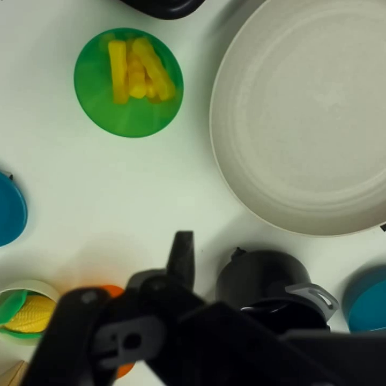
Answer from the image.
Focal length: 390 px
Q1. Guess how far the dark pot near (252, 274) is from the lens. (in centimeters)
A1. 39.3 centimeters.

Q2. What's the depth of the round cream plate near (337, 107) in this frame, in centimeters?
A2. 38.0 centimeters.

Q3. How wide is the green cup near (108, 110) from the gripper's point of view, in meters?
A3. 0.080 meters.

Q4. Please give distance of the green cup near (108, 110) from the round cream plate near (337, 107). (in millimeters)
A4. 214 millimeters.

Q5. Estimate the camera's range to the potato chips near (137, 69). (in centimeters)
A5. 31.0 centimeters.

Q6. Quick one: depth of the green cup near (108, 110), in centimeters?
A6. 30.7 centimeters.

